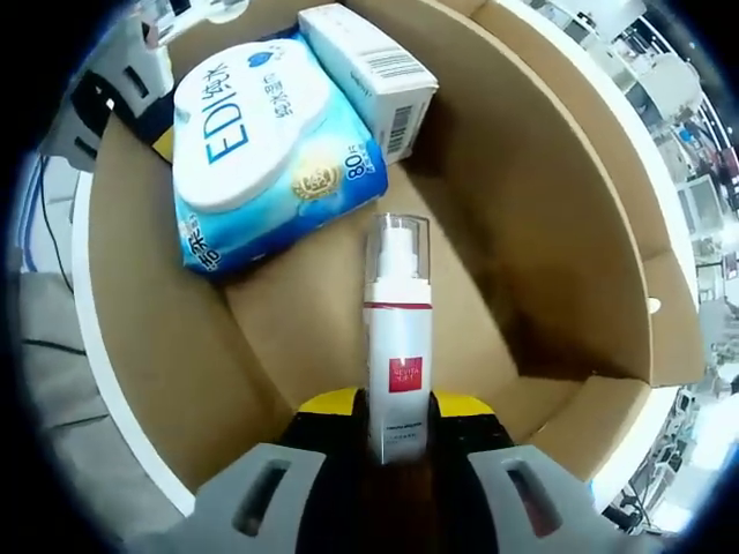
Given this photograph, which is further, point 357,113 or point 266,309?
point 266,309

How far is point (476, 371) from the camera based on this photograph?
132 mm

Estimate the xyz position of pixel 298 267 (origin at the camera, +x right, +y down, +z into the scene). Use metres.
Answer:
(-0.048, -0.008, 0.122)

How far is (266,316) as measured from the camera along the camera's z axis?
11.7cm

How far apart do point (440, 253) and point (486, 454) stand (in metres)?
0.10

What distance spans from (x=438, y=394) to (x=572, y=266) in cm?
8.0

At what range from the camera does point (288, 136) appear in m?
0.07

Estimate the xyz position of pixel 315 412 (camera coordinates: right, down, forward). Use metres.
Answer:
(-0.027, 0.048, 0.078)

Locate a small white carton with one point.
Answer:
(372,72)

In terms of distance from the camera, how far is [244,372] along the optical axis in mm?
97

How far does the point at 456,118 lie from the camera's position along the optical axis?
0.295 ft

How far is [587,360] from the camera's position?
0.294ft

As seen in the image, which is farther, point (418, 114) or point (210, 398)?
point (418, 114)

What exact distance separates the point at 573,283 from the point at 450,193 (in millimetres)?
82

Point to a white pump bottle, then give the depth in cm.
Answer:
[396, 346], 9.5 cm

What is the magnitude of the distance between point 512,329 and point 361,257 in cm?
10.0

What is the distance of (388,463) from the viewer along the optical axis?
9.2 cm

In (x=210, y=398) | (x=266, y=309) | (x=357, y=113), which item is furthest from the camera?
(x=266, y=309)

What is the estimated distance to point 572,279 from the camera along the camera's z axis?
8.4cm
